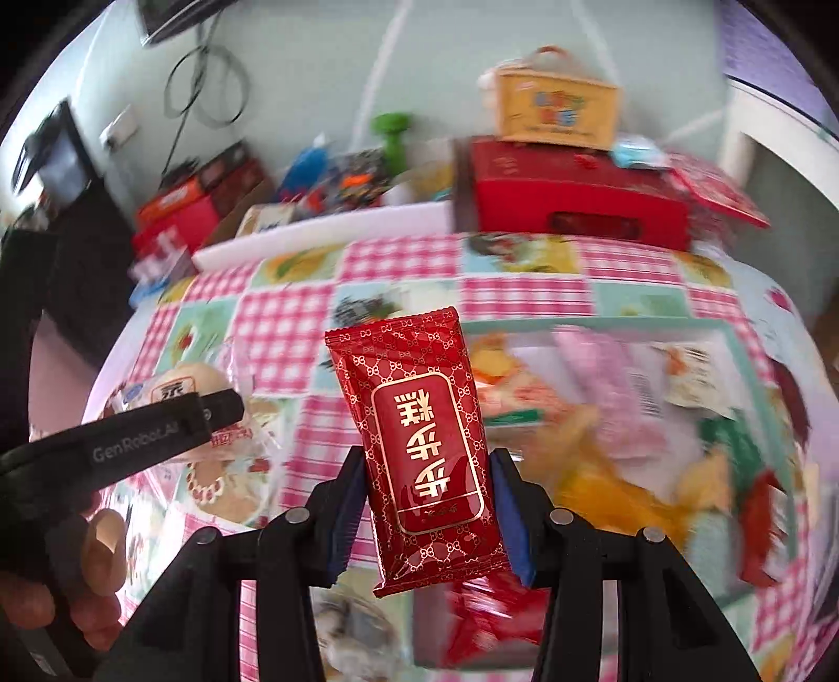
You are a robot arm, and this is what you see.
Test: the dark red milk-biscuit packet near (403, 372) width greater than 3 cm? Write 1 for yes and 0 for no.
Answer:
1
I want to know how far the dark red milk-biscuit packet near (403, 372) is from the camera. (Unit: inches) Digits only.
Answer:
4.6
